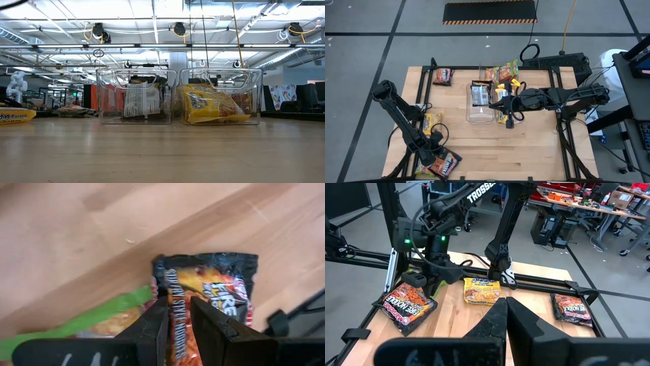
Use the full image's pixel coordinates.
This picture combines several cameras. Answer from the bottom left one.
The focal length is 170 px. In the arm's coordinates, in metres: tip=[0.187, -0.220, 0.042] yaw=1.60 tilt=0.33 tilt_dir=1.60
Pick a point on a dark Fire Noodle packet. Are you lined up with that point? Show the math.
Dark Fire Noodle packet: at (213, 292)
Going straight down, the gripper lands at: (172, 297)
Error right in the image ≈ 0.038 m
Error up in the image ≈ -0.004 m
Image right, in the arm's axes = (cos(yaw), sin(yaw)) = (cos(1.60), sin(1.60)) = (-0.029, 1.000)
Image up, in the arm's axes = (-sin(yaw), cos(yaw)) = (-1.000, -0.029)
Move = error right * image right + error up * image up = 0.038 * (-0.029, 1.000) + (-0.004) * (-1.000, -0.029) = (0.003, 0.038) m
Target = tip + move = (0.187, -0.220) + (0.003, 0.038) = (0.190, -0.182) m
Length of the move = sqrt(0.003^2 + 0.038^2) = 0.038 m
Lined up (within 0.02 m)? 0.038 >= 0.02, so no
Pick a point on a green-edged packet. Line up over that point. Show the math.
Green-edged packet: at (76, 325)
Going straight down, the gripper lands at: (172, 297)
Error right in the image ≈ -0.073 m
Error up in the image ≈ -0.030 m
Image right, in the arm's axes = (cos(yaw), sin(yaw)) = (cos(1.60), sin(1.60)) = (-0.029, 1.000)
Image up, in the arm's axes = (-sin(yaw), cos(yaw)) = (-1.000, -0.029)
Move = error right * image right + error up * image up = -0.073 * (-0.029, 1.000) + (-0.030) * (-1.000, -0.029) = (0.032, -0.072) m
Target = tip + move = (0.187, -0.220) + (0.032, -0.072) = (0.219, -0.292) m
Length of the move = sqrt(0.032^2 + (-0.072)^2) = 0.079 m
Lined up before the move (within 0.02 m)? 0.079 >= 0.02, so no
